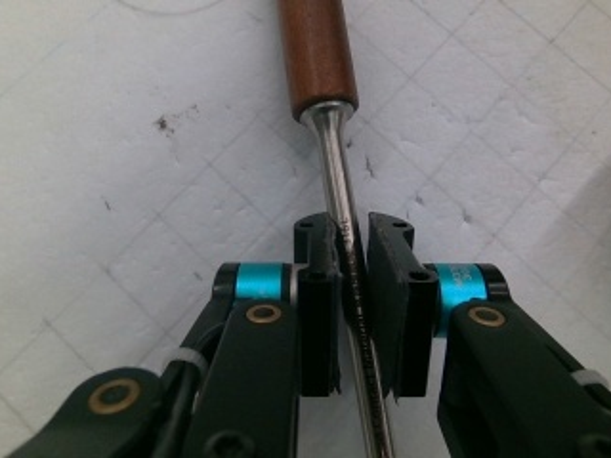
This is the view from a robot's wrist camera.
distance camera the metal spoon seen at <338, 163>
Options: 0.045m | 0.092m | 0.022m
0.092m
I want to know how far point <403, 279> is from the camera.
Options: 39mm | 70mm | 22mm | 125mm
70mm
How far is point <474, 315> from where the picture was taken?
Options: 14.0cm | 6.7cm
6.7cm
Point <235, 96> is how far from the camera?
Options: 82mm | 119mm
119mm
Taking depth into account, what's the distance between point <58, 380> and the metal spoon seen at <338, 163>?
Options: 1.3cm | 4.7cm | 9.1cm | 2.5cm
9.1cm
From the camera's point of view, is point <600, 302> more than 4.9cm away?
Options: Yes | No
Yes
